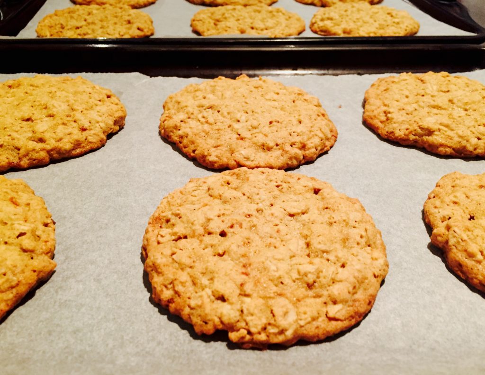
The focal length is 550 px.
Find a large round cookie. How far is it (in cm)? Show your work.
Location: (264, 257)
Opposite edges: (144, 243), (387, 269)
Size in the image = √((387 − 144)² + (269 − 243)²) = 244 px
Real size ≈ 9.2 cm
Depth = focal length × real size ÷ size in the image = 550 × 9.2 ÷ 244 = 20.7 cm
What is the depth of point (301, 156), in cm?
25.8
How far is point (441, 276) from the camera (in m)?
0.22
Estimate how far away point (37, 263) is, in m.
0.21
